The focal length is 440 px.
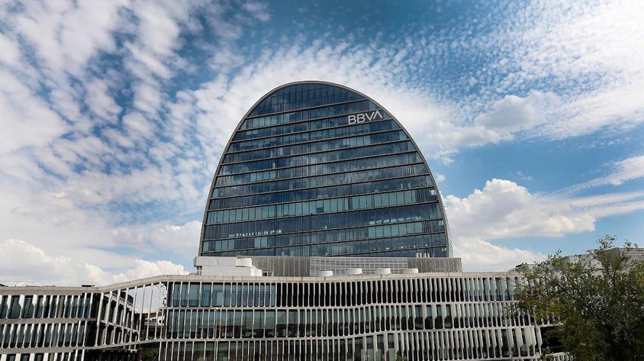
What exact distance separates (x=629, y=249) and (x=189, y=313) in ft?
207

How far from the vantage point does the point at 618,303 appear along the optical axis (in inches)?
1806

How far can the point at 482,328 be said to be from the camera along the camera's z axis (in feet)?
247

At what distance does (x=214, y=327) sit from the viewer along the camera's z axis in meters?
73.5

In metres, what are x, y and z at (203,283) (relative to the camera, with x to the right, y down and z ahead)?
(-20.27, 17.60, 75.19)

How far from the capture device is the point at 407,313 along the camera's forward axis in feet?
250

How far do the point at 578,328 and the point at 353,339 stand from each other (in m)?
39.2

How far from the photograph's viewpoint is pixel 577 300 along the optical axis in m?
48.5

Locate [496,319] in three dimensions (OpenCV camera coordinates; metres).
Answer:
(30.17, 24.04, 76.06)

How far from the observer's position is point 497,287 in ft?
256

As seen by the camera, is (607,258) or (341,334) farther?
(341,334)

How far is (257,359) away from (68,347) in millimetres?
30400

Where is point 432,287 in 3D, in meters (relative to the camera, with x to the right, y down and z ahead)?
(19.45, 18.89, 77.44)

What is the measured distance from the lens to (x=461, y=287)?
7769cm

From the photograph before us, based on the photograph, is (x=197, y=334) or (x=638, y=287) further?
(x=197, y=334)

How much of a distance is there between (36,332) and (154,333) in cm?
1784

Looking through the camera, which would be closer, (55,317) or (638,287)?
(638,287)

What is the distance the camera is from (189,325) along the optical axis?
72.6 meters

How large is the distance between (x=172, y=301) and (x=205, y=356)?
1060 centimetres

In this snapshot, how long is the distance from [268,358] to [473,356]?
113ft

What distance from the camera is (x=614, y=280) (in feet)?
156
